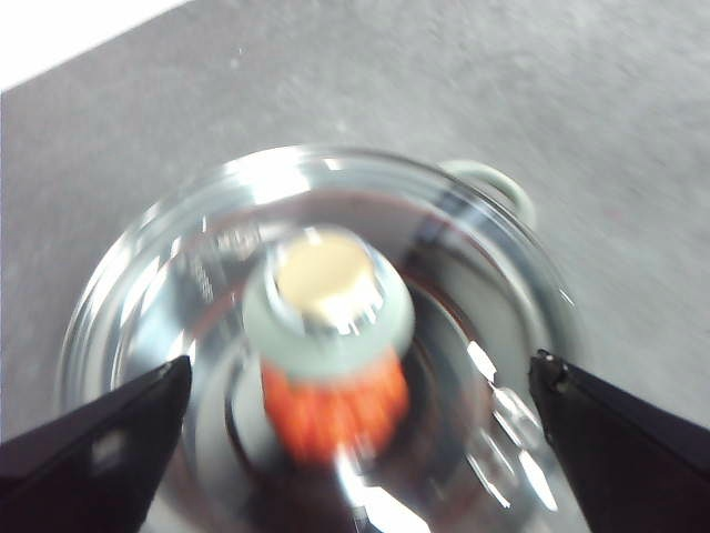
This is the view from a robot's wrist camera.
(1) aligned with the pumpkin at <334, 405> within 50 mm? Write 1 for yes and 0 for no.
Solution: 0
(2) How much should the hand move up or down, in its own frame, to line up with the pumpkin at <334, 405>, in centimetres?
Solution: down: 8.7
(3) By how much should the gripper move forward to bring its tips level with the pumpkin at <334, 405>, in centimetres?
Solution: 10.4
